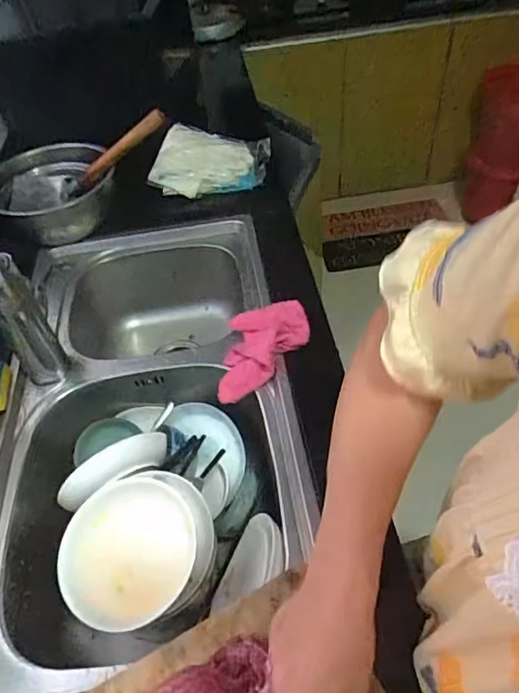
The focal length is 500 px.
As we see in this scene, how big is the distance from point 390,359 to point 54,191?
913 millimetres

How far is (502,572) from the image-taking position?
259 millimetres

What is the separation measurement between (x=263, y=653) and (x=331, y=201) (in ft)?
6.179

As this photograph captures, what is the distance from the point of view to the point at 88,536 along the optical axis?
670mm

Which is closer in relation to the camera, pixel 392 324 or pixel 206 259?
pixel 392 324

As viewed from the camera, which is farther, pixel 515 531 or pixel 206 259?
pixel 206 259

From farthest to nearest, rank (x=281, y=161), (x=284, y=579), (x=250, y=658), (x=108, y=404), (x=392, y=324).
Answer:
1. (x=281, y=161)
2. (x=108, y=404)
3. (x=284, y=579)
4. (x=250, y=658)
5. (x=392, y=324)

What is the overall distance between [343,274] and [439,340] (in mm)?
1611

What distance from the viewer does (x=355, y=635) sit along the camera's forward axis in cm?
36.7

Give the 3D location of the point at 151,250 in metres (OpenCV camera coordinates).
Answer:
(-0.209, -0.185, 0.973)

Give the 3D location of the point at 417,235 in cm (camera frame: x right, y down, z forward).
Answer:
(11.9, -8.4, 38.2)

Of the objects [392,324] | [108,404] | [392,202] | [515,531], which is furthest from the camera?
[392,202]

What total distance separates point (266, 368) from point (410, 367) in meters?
0.368

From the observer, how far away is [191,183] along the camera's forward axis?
101.9 centimetres

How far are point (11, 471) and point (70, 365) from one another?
0.177 metres

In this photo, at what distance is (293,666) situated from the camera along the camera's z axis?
36.8 cm

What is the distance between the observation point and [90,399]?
77.9cm

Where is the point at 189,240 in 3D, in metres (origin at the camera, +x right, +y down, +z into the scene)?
(-0.134, -0.204, 0.965)

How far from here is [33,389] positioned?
2.498 ft

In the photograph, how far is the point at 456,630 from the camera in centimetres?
31.5

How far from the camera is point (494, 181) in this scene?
1670 millimetres

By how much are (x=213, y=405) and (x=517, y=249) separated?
1.918 feet

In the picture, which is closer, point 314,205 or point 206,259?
point 206,259
